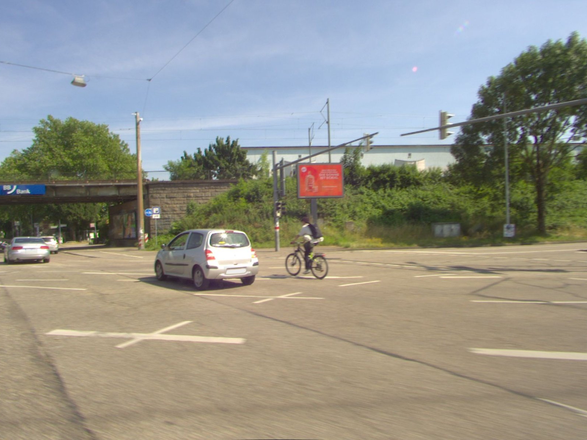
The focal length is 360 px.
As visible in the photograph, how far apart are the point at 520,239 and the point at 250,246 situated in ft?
77.9

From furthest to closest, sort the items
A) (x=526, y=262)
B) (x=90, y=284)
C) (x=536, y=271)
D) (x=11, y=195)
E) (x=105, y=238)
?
1. (x=105, y=238)
2. (x=11, y=195)
3. (x=526, y=262)
4. (x=536, y=271)
5. (x=90, y=284)

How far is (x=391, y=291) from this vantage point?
332 inches

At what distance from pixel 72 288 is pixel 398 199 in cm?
3006

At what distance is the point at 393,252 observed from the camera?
779 inches

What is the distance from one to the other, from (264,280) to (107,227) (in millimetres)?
47137

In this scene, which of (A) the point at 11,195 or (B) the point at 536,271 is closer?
(B) the point at 536,271

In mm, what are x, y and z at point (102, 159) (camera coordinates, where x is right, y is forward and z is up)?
(-34869, 64537, 10681)

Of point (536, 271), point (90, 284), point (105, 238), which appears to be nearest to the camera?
point (90, 284)

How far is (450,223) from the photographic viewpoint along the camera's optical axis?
2864 cm

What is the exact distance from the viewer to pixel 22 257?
18045 mm

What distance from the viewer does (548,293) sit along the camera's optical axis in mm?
8104

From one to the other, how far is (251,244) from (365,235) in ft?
62.8

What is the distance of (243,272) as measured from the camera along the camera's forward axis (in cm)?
868

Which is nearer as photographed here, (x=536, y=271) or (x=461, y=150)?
(x=536, y=271)

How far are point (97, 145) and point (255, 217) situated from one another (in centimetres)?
4823

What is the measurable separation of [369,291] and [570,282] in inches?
211

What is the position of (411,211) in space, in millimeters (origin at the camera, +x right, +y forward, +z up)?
(10345, 32341, 711)

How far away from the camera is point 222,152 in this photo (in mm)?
54308

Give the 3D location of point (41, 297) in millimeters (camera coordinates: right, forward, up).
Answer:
(-5250, 7233, -1554)

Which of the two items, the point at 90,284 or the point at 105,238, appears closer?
the point at 90,284

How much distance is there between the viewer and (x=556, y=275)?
10.9m

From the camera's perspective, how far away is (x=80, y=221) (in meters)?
59.9
